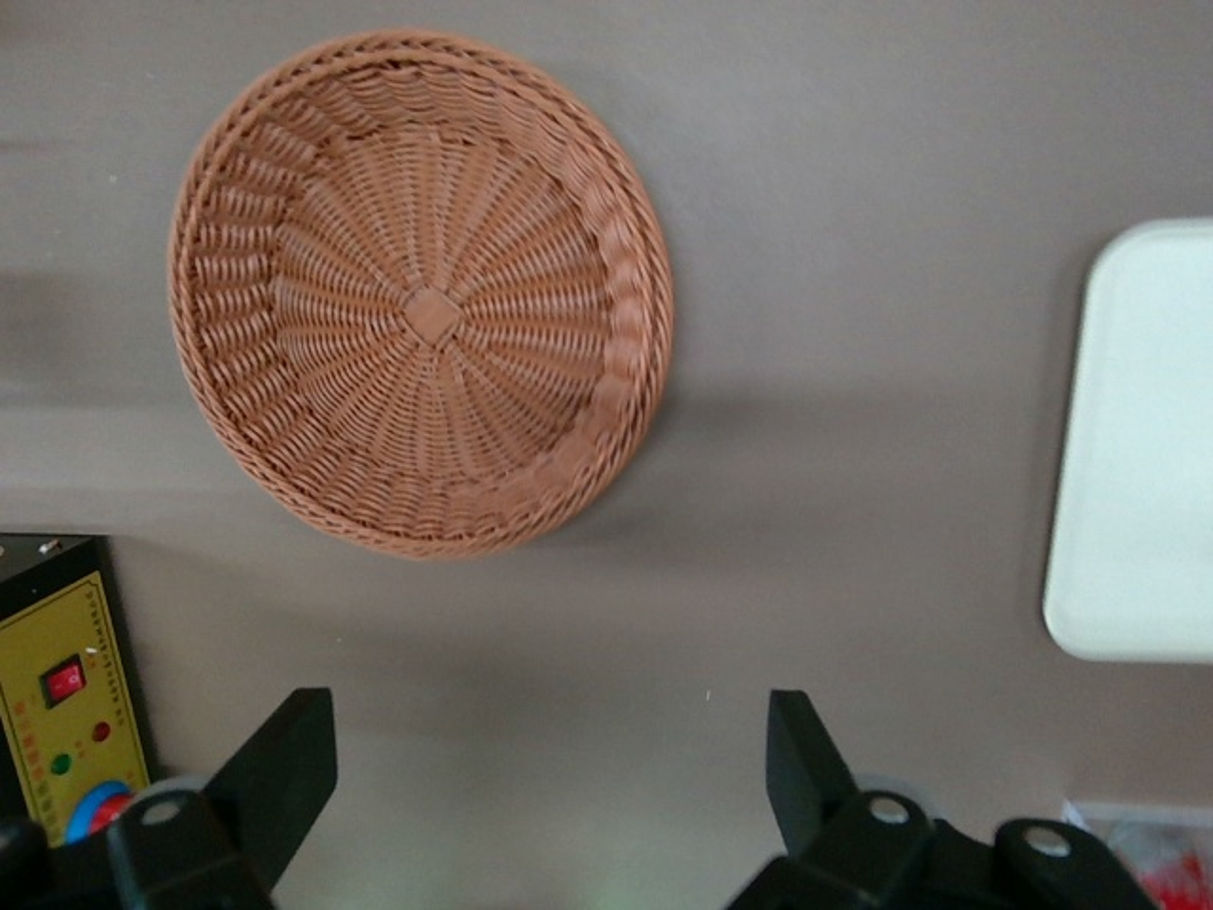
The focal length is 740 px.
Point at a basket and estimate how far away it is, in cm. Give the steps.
Position in the image: (421, 289)
Opposite edges: (169, 293), (669, 293)
Span in the image = 669 - 169 = 500 px
Actual span: about 29.1 cm
Distance from the camera = focal length * actual span / span in the image = 740 * 29.1 / 500 = 43.1 cm
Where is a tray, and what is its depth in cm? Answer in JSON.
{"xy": [1145, 474], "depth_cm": 44.4}
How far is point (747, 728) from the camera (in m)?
0.528
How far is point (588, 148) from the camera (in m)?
0.383
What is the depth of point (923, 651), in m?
0.496
